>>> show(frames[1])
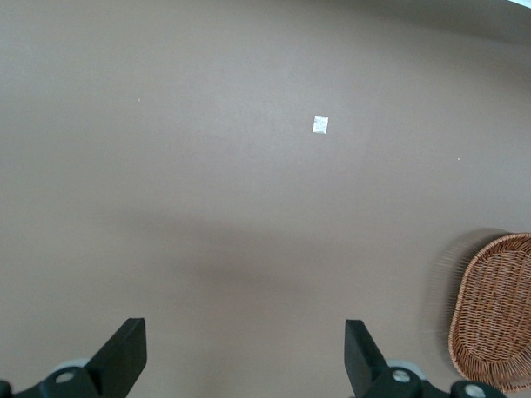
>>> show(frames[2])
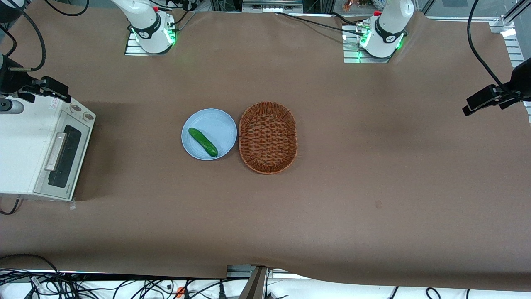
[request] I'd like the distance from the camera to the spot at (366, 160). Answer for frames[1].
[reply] Approximately 60 centimeters
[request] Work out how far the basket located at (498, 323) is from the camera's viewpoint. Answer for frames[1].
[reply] Approximately 64 centimeters
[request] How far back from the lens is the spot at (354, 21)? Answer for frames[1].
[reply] Approximately 57 centimeters
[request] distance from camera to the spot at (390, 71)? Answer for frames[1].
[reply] Approximately 58 centimeters
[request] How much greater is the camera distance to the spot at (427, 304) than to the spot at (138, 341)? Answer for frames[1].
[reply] Approximately 51 centimeters
